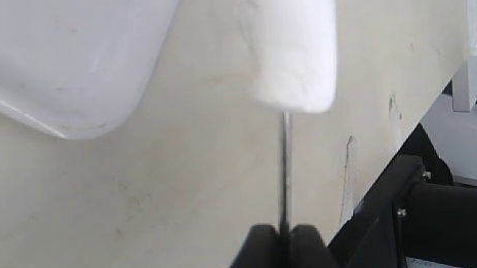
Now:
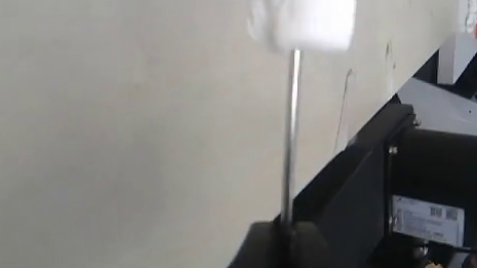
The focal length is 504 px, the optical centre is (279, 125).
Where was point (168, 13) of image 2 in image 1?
[147, 155]
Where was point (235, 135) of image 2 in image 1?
[228, 244]
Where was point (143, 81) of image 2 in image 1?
[124, 229]
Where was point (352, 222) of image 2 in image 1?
out of view
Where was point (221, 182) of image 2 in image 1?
out of view
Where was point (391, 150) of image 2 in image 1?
[399, 212]
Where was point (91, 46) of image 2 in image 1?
[67, 216]
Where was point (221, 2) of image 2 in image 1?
[202, 124]
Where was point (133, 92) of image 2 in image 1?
[115, 243]
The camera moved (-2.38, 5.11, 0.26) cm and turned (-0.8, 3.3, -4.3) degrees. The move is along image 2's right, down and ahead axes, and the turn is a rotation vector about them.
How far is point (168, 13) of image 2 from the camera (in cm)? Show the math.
Match in image 1: (147, 155)
Lens distortion: small
Without the rotation = (147, 155) rotated by (0.8, -3.3, 4.3) degrees = (114, 137)
Shift in y = 137 - 13 = 124 px
Pixels from centre = 137 - 125 = 12 px
Depth = (focal length * move down - pixels from centre * move ahead) / shift = (504 * 5.11 - 12 * 0.26) / 124 = (2575.44 - 3.12) / 124 = 2572.32 / 124 = 20.7 cm
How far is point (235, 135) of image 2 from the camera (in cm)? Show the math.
Match in image 1: (228, 244)
Lens distortion: small
Without the rotation = (228, 244) rotated by (0.8, -3.3, 4.3) degrees = (190, 232)
Shift in y = 232 - 135 = 97 px
Pixels from centre = 232 - 125 = 107 px
Depth = (focal length * move down - pixels from centre * move ahead) / shift = (504 * 5.11 - 107 * 0.26) / 97 = (2575.44 - 27.82) / 97 = 2547.62 / 97 = 26.3 cm
